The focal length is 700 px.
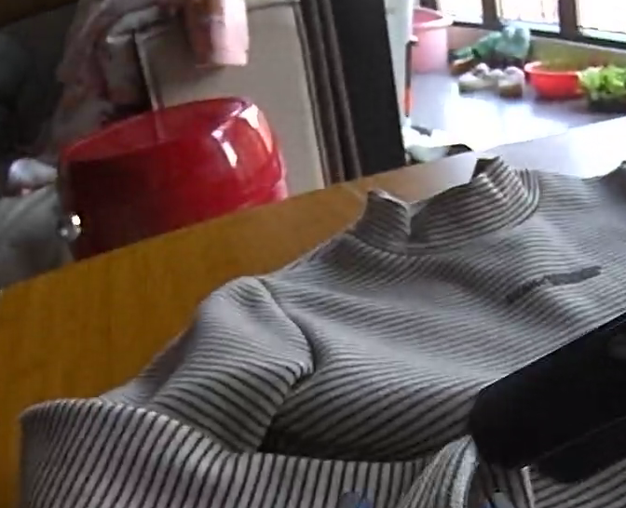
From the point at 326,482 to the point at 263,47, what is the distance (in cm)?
85.5

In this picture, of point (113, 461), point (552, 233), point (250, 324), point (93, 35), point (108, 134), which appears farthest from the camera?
point (93, 35)

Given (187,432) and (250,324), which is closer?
(187,432)

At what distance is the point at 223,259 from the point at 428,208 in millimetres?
142

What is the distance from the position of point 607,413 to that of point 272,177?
0.650 m

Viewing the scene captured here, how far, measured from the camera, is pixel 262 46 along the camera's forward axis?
3.191 ft

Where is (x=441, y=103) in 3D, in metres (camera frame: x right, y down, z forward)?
(0.540, -0.661, 2.958)

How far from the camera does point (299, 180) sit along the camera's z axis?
1.052 meters

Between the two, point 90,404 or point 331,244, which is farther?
point 331,244

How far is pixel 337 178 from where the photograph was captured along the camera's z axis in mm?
1309

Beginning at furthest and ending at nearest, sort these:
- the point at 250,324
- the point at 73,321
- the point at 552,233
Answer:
the point at 73,321 → the point at 552,233 → the point at 250,324

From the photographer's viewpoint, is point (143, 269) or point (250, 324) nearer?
point (250, 324)

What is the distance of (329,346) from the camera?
0.838ft

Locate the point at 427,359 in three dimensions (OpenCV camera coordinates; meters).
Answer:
(0.042, 0.039, 0.255)

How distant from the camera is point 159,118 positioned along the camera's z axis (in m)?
0.785

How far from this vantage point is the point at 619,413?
0.371ft

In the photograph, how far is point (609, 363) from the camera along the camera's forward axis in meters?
0.114

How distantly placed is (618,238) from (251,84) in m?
0.722

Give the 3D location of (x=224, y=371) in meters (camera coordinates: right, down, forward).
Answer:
(-0.031, 0.040, 0.236)

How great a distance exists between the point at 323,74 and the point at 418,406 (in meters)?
1.080

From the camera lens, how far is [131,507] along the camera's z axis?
0.192m

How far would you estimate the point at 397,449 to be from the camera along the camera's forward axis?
21.5cm

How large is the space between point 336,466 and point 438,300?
114 mm
